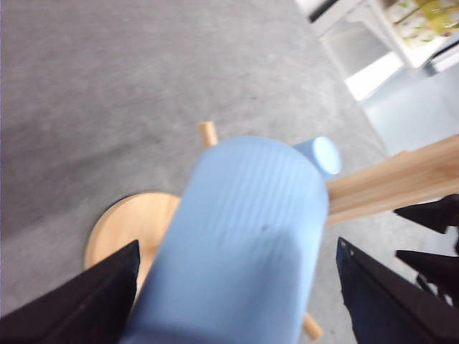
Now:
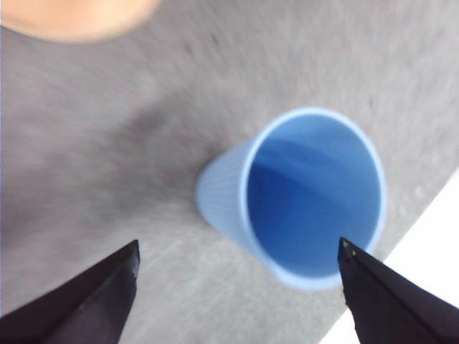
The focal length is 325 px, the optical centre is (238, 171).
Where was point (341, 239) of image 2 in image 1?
on the gripper
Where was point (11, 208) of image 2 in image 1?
out of view
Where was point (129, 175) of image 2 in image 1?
out of view
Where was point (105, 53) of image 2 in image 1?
out of view
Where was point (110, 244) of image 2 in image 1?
out of view
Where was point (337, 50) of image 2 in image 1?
[310, 299]
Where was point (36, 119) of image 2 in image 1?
out of view
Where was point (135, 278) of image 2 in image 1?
on the gripper
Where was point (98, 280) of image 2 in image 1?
on the gripper
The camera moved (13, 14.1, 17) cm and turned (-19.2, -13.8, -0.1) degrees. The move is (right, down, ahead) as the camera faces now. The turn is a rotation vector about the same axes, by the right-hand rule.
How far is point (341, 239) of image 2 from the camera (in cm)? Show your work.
In image 1: it moves with the camera, so can't triangulate
Depth by eye ≈ 12.8 cm
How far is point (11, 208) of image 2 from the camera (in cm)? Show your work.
In image 1: out of view, so can't triangulate
Depth by eye ≈ 19.5 cm
